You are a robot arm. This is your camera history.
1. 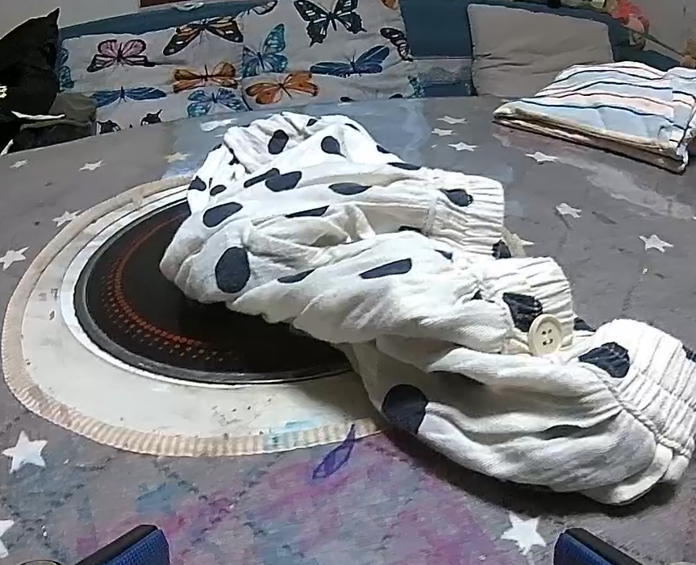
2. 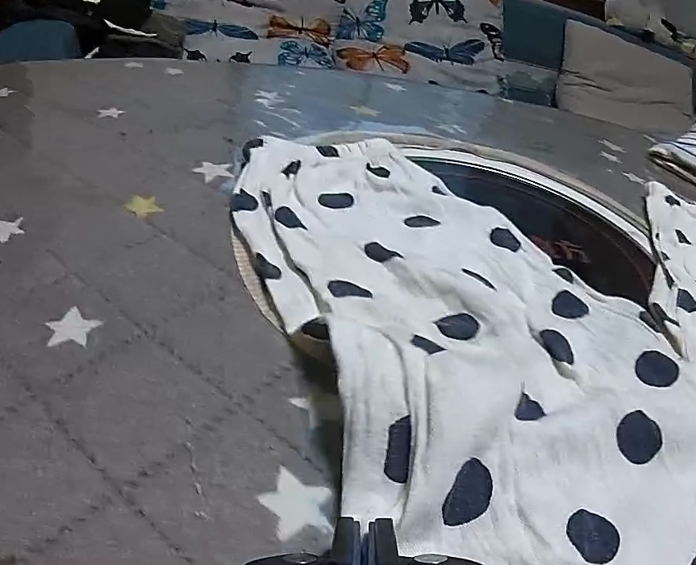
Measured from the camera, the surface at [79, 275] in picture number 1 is 0.337 meters away.
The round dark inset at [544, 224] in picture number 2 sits 0.376 meters from the camera.
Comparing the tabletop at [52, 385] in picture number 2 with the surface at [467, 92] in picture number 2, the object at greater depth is the surface at [467, 92] in picture number 2.
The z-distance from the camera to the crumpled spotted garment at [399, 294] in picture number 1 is 0.203 meters.
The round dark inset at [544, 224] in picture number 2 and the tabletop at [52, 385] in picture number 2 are 0.306 meters apart.
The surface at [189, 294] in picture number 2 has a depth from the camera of 0.257 meters.
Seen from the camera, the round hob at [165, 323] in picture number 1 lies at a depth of 0.291 meters.
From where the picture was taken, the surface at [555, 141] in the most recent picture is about 0.547 meters away.
